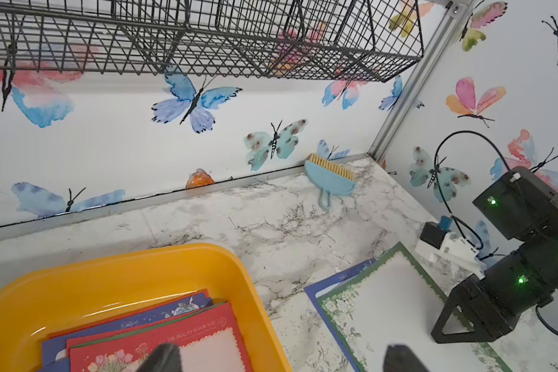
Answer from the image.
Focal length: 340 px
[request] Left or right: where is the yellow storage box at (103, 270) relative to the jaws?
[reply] The yellow storage box at (103, 270) is positioned to the gripper's left.
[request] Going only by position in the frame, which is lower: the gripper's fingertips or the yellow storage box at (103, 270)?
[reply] The gripper's fingertips are lower in the frame.
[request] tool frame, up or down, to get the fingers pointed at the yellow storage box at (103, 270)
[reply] To aim directly at the yellow storage box at (103, 270), the end effector must shift, in its own frame, down.
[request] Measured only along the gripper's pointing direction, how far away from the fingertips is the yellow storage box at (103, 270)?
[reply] In the gripper's forward direction, the gap from the tips to the yellow storage box at (103, 270) measures 8.1 inches.
